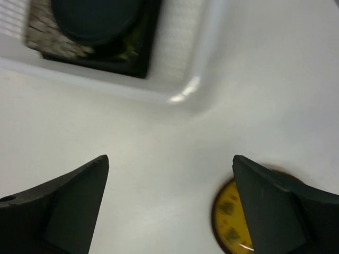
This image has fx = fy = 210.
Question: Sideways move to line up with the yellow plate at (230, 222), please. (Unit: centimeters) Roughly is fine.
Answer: right by 9 centimeters

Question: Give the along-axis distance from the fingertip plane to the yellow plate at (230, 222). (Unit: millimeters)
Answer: 15 millimeters

